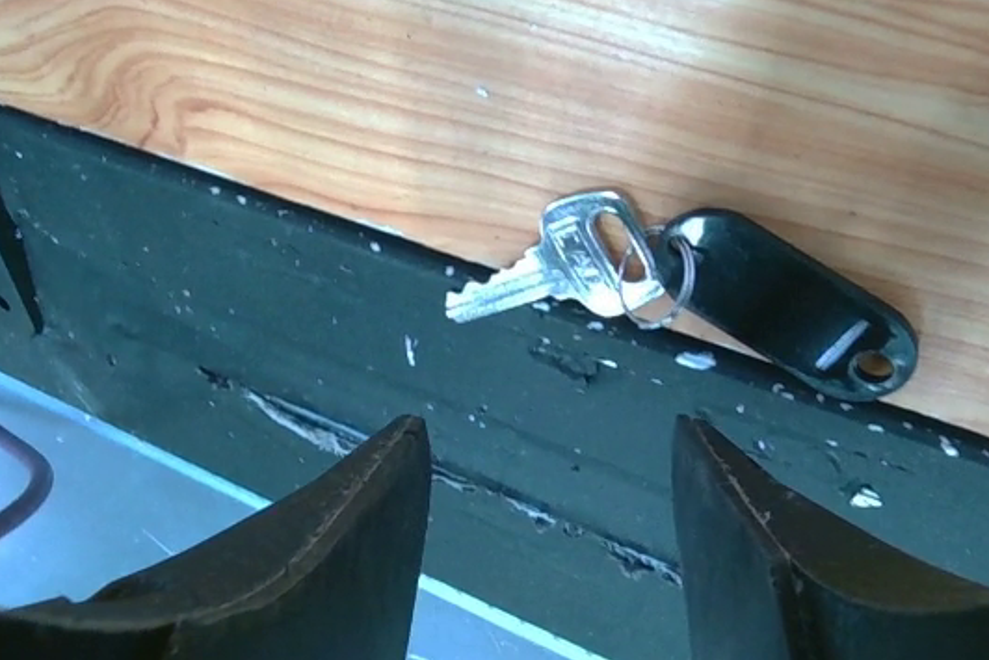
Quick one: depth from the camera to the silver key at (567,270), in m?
0.156 m.
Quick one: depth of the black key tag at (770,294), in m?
0.138 m.
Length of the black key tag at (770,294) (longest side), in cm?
I make the black key tag at (770,294) about 4.8 cm.
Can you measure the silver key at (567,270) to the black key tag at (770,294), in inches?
Somewhere around 1.5 in.
